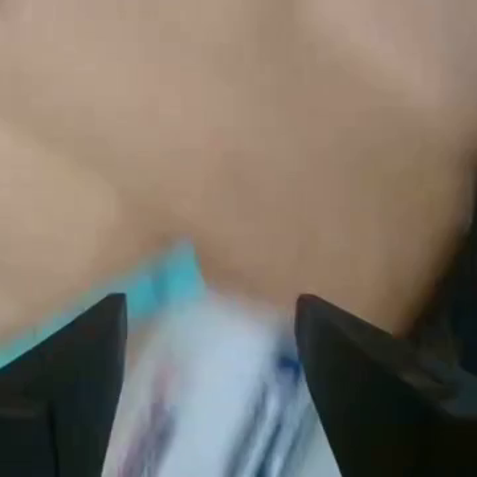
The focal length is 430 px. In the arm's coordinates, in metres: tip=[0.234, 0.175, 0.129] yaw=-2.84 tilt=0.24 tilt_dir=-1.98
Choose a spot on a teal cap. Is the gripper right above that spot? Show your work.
Teal cap: pixel (175, 276)
Spot straight below the gripper: (159, 226)
Offset right in the picture ~ 0.008 m
Offset up in the picture ~ -0.028 m
Picture right, in the arm's axes = (cos(yaw), sin(yaw)) = (cos(-2.84), sin(-2.84)) = (-0.955, -0.297)
Picture up, in the arm's axes = (-sin(yaw), cos(yaw)) = (0.297, -0.955)
Move = offset right * picture right + offset up * picture up = 0.008 * (-0.955, -0.297) + (-0.028) * (0.297, -0.955) = (-0.016, 0.024) m
Target = tip + move = (0.234, 0.175) + (-0.016, 0.024) = (0.218, 0.199) m
Length of the move = sqrt((-0.016)**2 + 0.024**2) = 0.029 m
Lined up (within 0.02 m)? 0.029 >= 0.02, so no
